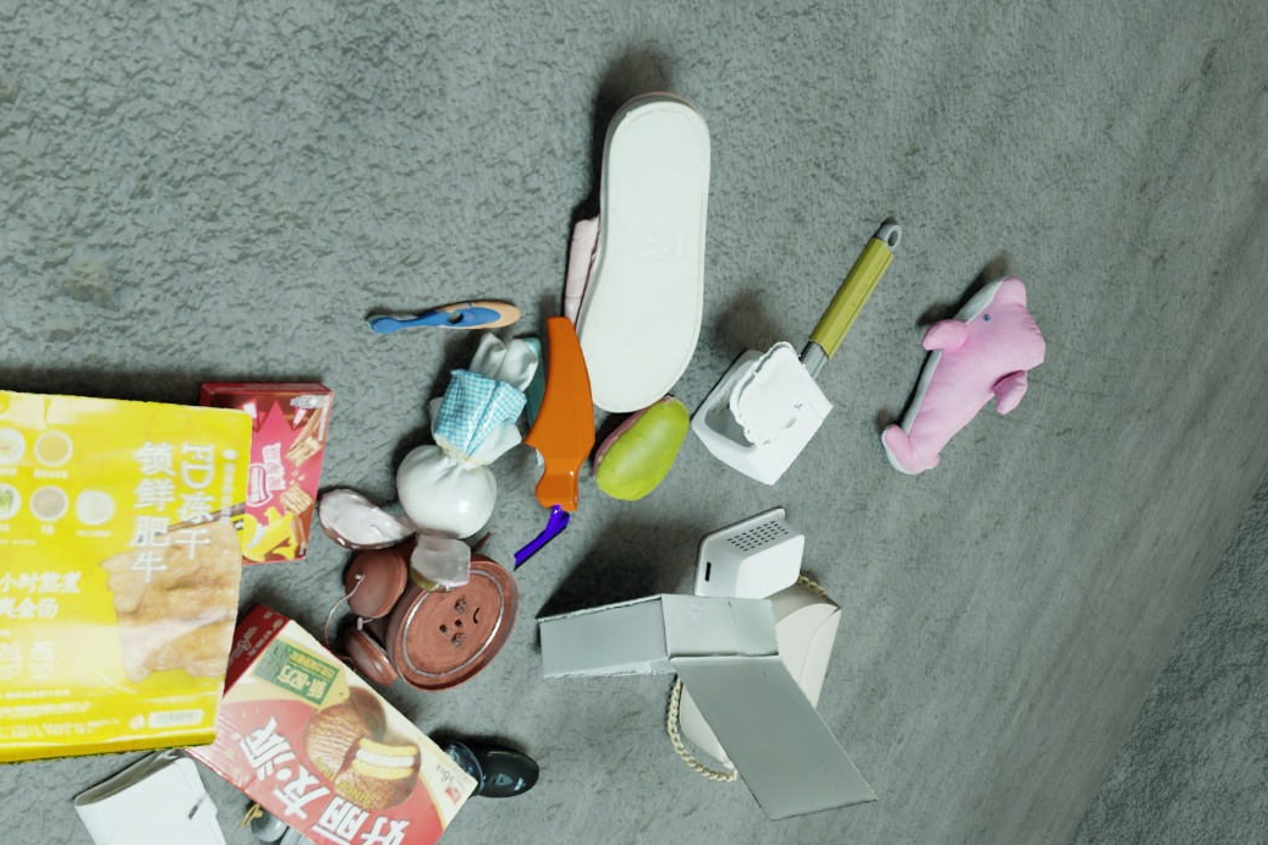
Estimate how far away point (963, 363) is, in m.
1.254
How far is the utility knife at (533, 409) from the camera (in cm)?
94.3
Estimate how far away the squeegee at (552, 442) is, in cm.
90.0
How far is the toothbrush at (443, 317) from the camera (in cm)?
84.8
